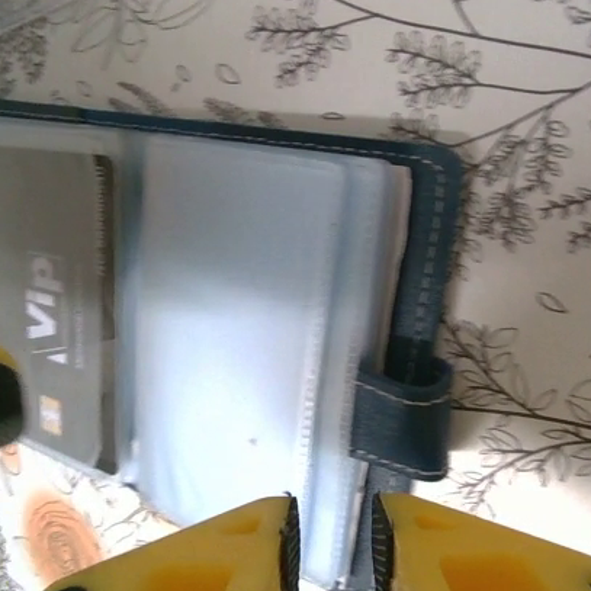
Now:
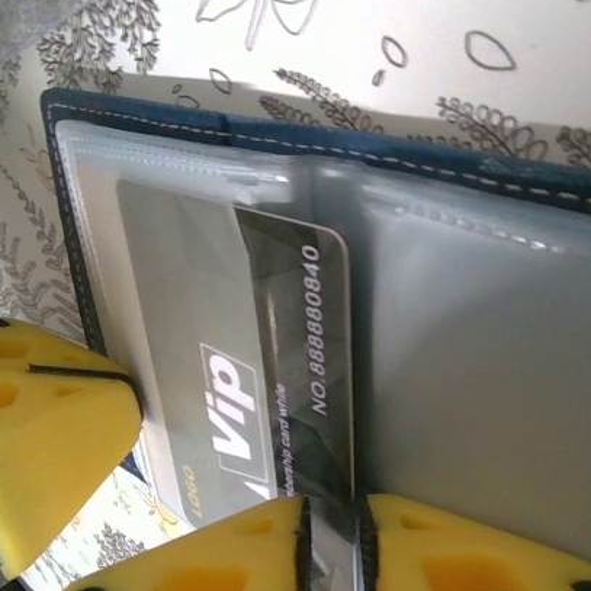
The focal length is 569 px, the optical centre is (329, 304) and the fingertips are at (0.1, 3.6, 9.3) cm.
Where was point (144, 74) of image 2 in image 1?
[31, 83]
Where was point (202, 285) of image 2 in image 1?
[54, 215]
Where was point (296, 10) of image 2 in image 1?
[132, 49]
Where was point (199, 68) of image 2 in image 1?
[70, 80]
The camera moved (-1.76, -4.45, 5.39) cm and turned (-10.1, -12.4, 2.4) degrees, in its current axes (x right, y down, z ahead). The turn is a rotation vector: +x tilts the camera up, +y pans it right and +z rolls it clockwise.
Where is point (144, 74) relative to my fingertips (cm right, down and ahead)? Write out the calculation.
Same point in image 1: (31, 83)
Lens distortion: small
Without the rotation = (31, 83) rotated by (10.1, 12.4, -2.4) degrees = (146, -5)
Disparity in y = -5 - 74 = -79 px
Pixels from centre = -5 - 304 = -309 px
Depth = (focal length * move down - pixels from centre * move ahead) / disparity = (569 * (-4.45) - (-309) * 5.39) / (-79) = (-2532.05 - (-1665.51)) / (-79) = -866.54 / (-79) = 11.0 cm
Right of the camera = (x - centre x) * depth / focal length = (144 - 329) * 11.0 / 569 = -3.6 cm
Down from the camera = (y - centre y) * depth / focal length = (74 - 304) * 11.0 / 569 = -4.4 cm
Offset = (right, down, depth) - fingertips = (-3.6, -4.4, 11.0) - (0.1, 3.6, 9.3) = (-3.7, -8.0, 1.7) cm
If I closed now, would that point be between the fingertips? no
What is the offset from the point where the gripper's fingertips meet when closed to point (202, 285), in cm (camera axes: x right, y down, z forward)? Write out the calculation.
Same point in image 1: (54, 215)
Lens distortion: small
Without the rotation = (54, 215) rotated by (10.1, 12.4, -2.4) degrees = (181, 128)
Disparity in y = 128 - 285 = -157 px
Pixels from centre = 128 - 304 = -176 px
Depth = (focal length * move down - pixels from centre * move ahead) / disparity = (569 * (-4.45) - (-176) * 5.39) / (-157) = (-2532.05 - (-948.64)) / (-157) = -1583.41 / (-157) = 10.1 cm
Right of the camera = (x - centre x) * depth / focal length = (202 - 329) * 10.1 / 569 = -2.3 cm
Down from the camera = (y - centre y) * depth / focal length = (285 - 304) * 10.1 / 569 = -0.3 cm
Offset = (right, down, depth) - fingertips = (-2.3, -0.3, 10.1) - (0.1, 3.6, 9.3) = (-2.4, -3.9, 0.8) cm
If I closed now, would that point be between the fingertips? no
